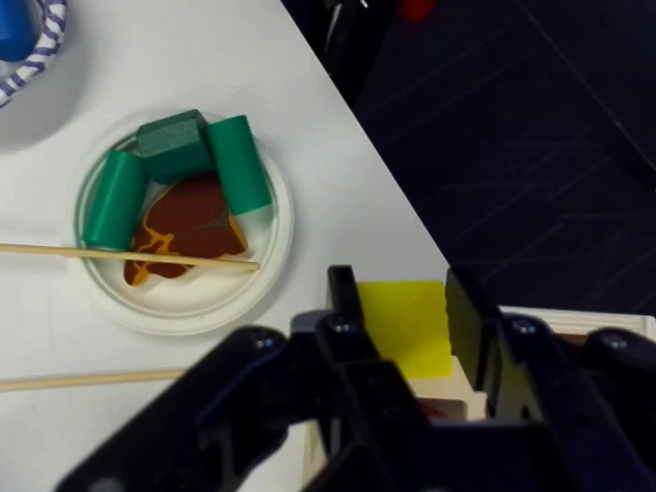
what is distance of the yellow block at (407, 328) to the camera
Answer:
17.4 cm
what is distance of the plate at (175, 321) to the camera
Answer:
33.8 cm
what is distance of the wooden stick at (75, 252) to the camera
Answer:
33.0 cm
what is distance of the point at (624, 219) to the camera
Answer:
131.5 cm
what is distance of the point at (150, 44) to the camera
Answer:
38.1 cm
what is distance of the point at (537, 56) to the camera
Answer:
25.5 cm
